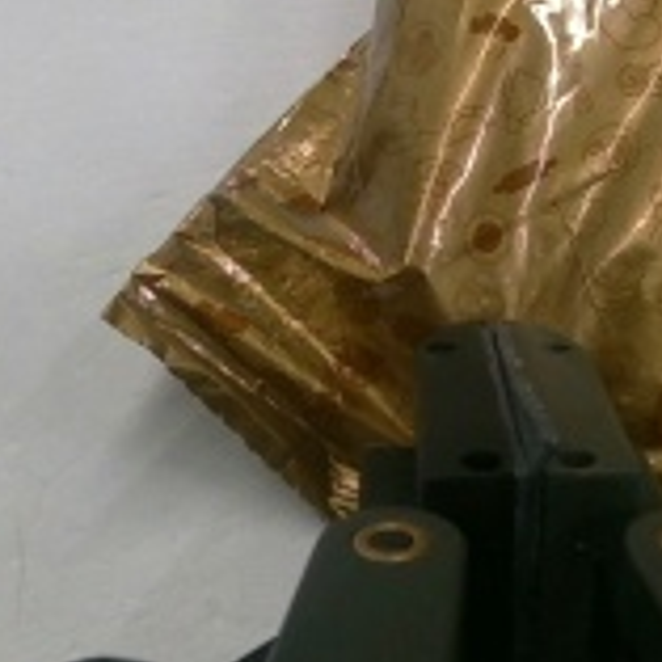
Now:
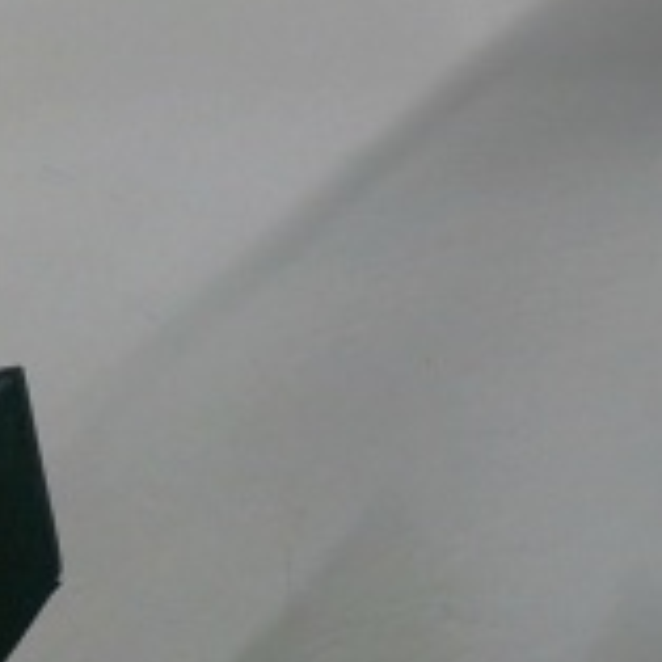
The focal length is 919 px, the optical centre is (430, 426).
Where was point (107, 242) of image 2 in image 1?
out of view
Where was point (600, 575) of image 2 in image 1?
hidden
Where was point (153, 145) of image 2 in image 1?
out of view
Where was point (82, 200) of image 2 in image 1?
out of view
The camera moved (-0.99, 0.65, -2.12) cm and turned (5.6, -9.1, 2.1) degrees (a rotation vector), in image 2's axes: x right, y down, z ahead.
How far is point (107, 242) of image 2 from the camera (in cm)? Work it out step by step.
In image 1: out of view, so can't triangulate
Depth ≈ 17.2 cm
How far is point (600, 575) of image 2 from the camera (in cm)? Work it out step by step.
In image 1: hidden, so can't triangulate
Depth ≈ 12.6 cm
